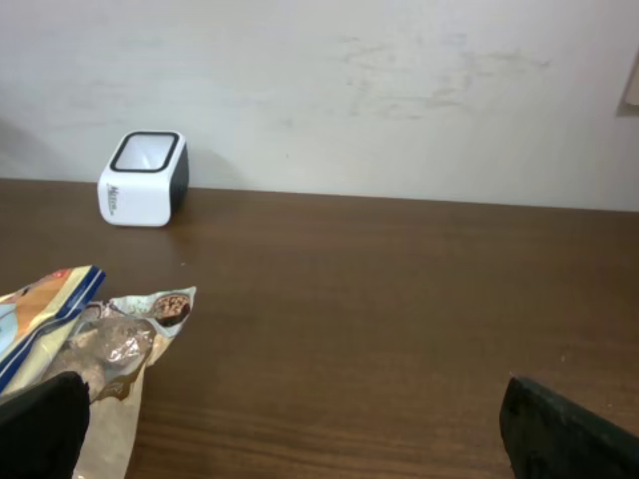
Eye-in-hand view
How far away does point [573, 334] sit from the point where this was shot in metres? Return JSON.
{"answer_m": 0.380}
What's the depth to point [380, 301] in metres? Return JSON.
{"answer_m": 0.413}
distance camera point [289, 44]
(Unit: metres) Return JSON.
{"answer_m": 0.542}
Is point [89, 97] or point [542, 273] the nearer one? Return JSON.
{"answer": "point [542, 273]"}
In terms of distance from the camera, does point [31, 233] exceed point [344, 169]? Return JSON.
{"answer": false}
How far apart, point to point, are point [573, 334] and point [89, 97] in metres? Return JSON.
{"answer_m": 0.649}
